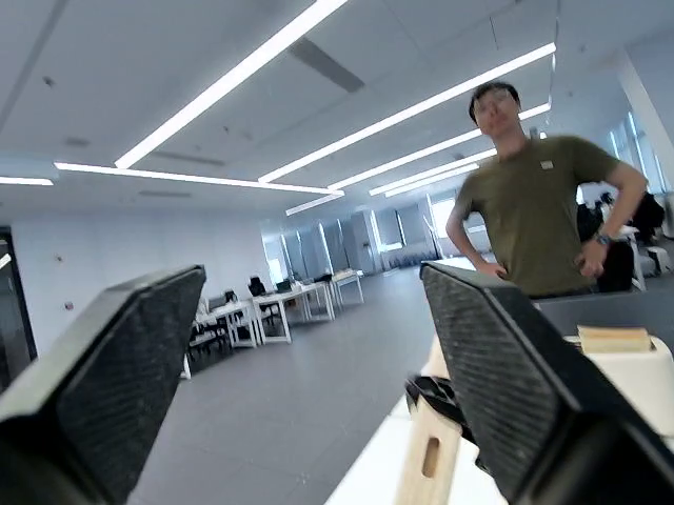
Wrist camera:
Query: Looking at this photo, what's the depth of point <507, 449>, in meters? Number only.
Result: 0.062
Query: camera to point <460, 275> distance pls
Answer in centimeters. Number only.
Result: 7.6
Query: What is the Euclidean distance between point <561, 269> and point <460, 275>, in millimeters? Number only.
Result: 1369
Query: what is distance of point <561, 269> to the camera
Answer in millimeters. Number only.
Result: 1185
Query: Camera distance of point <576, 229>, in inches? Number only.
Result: 46.9
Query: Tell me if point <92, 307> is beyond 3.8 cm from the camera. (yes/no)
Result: yes
